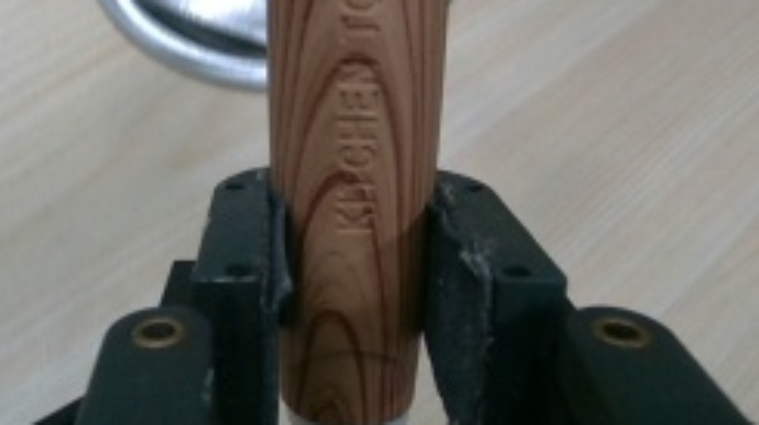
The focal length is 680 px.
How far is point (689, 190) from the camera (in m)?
0.235
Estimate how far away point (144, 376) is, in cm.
6.4
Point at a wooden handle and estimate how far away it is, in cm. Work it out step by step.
Pixel: (357, 38)
Opposite edges: (271, 119), (438, 119)
Span in the image = 438 − 271 = 167 px
Physical span ≈ 2.3 cm
Distance = focal length × physical span ÷ span in the image = 680 × 2.3 ÷ 167 = 9.4 cm
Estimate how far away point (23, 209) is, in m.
0.214
